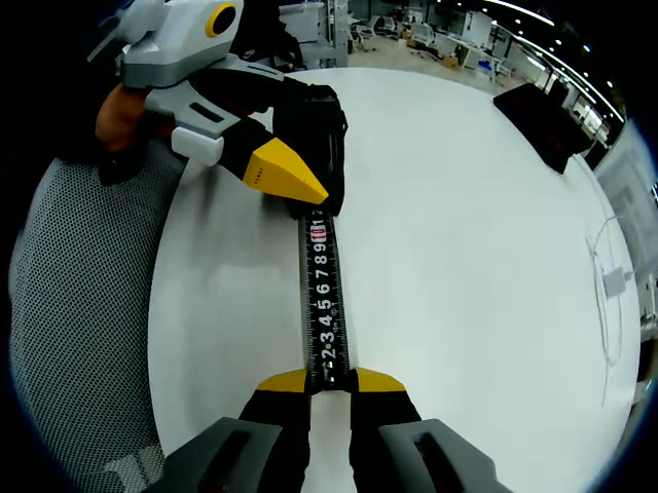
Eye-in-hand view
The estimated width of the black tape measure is 2 centimeters.
